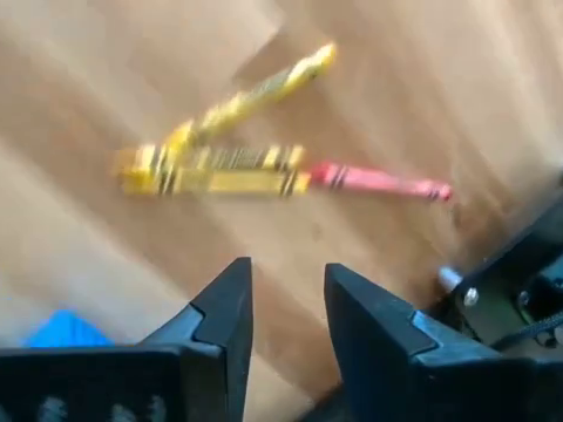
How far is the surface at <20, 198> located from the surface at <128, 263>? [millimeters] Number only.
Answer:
60
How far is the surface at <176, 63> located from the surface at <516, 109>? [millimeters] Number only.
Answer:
195
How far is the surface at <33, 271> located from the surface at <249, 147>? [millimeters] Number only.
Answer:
127
